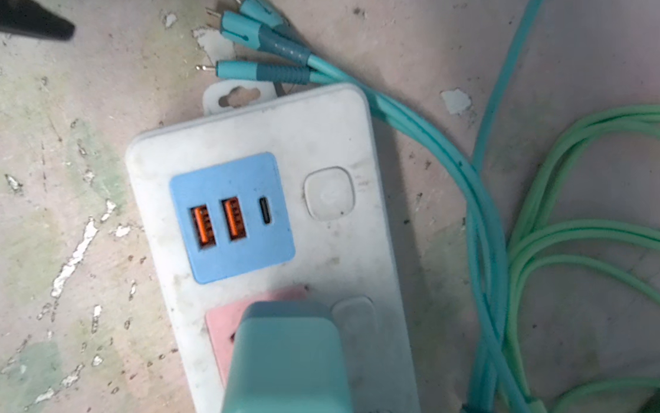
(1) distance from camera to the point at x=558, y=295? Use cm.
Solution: 19.0 centimetres
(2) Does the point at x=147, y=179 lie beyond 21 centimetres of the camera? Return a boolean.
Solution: false
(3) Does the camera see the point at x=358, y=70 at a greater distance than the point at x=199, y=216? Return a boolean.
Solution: true
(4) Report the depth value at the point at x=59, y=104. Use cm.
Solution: 13.3 centimetres
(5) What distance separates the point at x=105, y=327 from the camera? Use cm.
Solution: 14.9 centimetres
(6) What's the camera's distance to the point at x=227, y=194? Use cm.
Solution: 12.2 centimetres
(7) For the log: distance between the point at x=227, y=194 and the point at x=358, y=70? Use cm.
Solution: 7.1 centimetres
